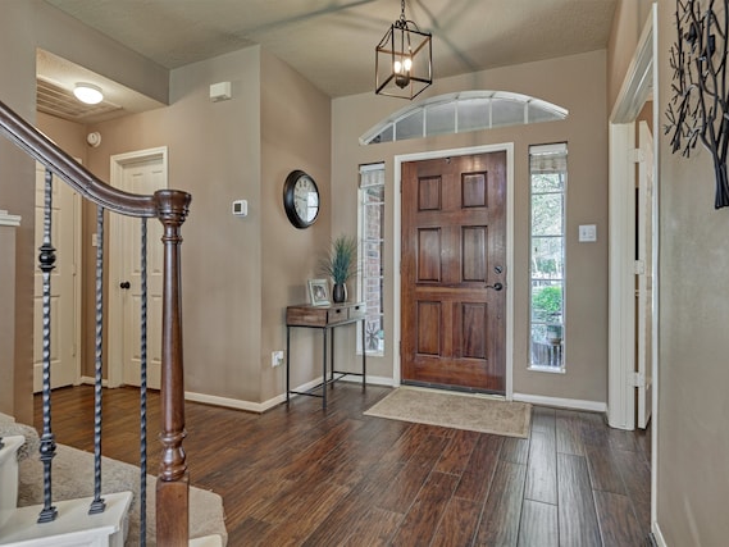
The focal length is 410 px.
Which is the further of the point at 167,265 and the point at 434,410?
the point at 434,410

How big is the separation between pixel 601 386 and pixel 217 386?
3.02 meters

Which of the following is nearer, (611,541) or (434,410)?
(611,541)

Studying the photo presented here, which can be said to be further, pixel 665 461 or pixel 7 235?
pixel 7 235

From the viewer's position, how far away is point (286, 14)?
2.75m

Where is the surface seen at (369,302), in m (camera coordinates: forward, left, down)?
(4.00, -0.05, 0.29)

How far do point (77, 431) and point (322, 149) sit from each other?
9.72 ft

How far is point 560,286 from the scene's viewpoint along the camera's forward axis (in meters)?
3.29

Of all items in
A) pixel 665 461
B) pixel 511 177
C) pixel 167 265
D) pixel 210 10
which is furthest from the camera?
pixel 511 177

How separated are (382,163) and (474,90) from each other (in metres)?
1.01

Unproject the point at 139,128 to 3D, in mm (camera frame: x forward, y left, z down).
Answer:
(3716, 2030, -1302)

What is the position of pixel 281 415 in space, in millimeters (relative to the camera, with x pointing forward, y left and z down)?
(3073, 623, 1064)

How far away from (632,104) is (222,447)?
3.26m

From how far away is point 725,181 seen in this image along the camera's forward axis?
1.02 m

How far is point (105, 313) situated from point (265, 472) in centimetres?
274

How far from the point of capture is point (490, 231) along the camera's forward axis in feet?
11.5

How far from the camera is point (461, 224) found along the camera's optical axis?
359cm

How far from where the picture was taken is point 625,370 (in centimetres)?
278

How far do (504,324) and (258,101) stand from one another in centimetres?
267

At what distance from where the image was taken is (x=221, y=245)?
334 centimetres

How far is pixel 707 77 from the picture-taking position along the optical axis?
3.72 ft

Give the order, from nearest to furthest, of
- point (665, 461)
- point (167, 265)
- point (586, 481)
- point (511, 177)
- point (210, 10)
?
point (167, 265), point (665, 461), point (586, 481), point (210, 10), point (511, 177)

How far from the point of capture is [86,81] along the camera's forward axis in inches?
122
